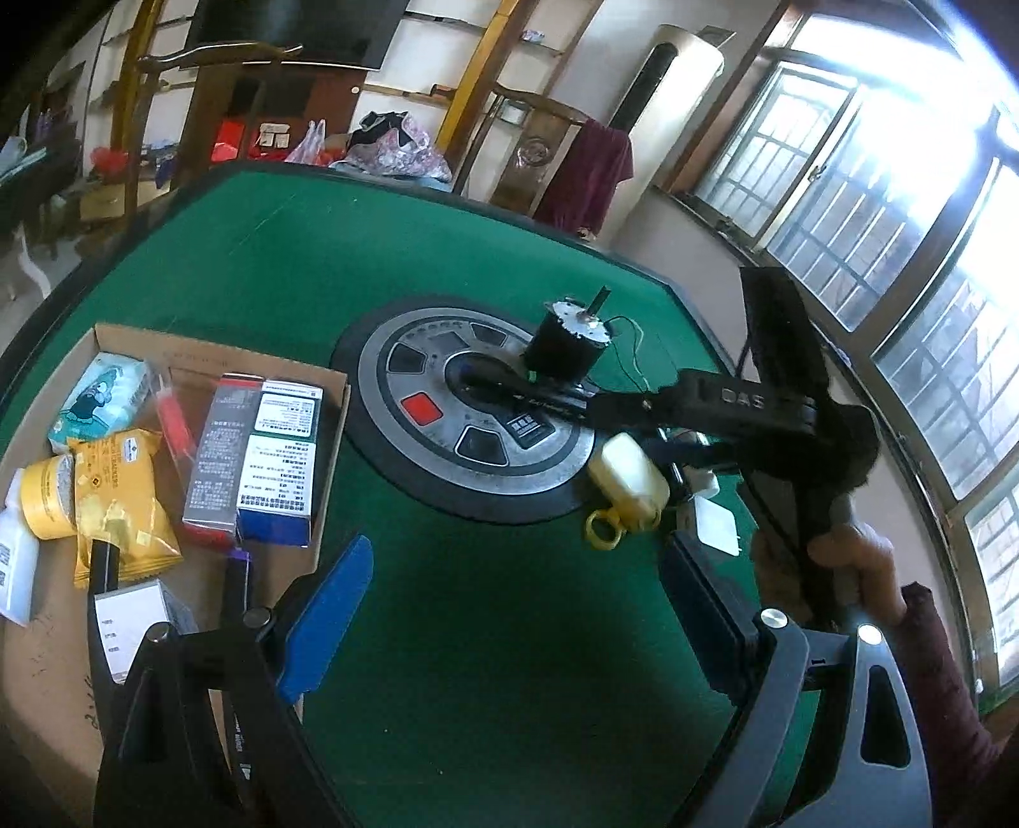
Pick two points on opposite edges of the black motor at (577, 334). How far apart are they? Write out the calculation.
Actual size ≈ 5.5 cm
Opposite edges: (543, 319), (606, 348)
Size in the image = sqrt((606 - 543)^2 + (348 - 319)^2) = 69 px
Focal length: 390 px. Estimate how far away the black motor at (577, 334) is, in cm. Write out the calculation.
Depth = focal length * actual size / size in the image = 390 * 5.5 / 69 = 31.1 cm
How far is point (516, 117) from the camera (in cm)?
144.2
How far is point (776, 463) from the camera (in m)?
0.158
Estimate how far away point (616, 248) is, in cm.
183.8
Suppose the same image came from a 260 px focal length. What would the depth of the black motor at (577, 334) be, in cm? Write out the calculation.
Depth = focal length * actual size / size in the image = 260 * 5.5 / 69 = 20.7 cm
